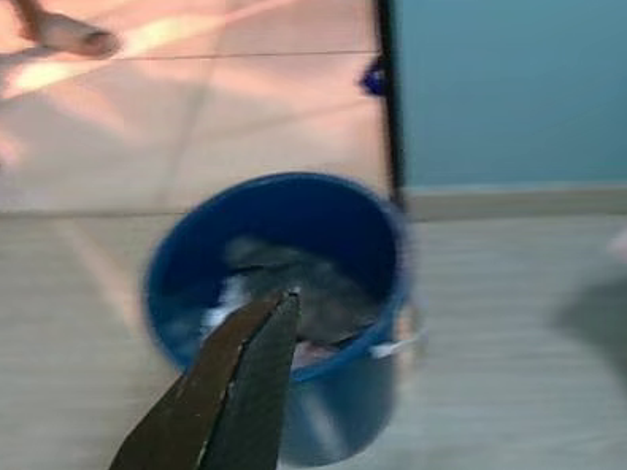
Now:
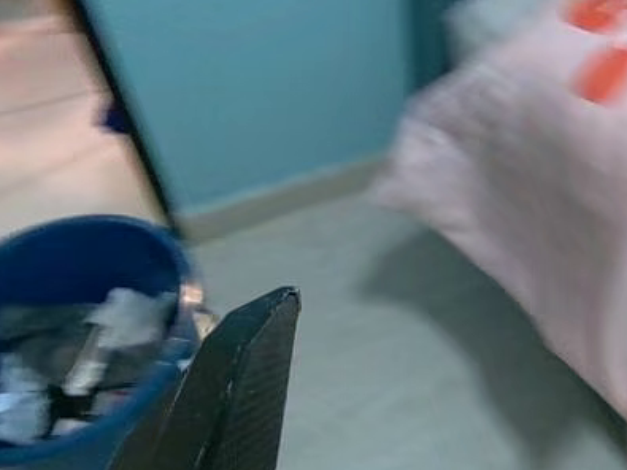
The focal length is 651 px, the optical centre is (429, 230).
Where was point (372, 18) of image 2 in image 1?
out of view
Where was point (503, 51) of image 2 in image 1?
out of view
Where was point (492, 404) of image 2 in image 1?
out of view
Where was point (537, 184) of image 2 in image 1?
out of view
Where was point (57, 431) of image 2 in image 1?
hidden
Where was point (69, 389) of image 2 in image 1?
hidden
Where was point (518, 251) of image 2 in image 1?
out of view
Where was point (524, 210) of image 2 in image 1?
out of view
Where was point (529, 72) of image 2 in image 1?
out of view
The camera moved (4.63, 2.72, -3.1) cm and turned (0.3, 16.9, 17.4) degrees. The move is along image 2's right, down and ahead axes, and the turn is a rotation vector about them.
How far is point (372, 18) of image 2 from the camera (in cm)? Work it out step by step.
In image 1: out of view, so can't triangulate
Depth ≈ 99.2 cm
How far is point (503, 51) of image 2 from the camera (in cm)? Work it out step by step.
In image 1: out of view, so can't triangulate
Depth ≈ 57.2 cm
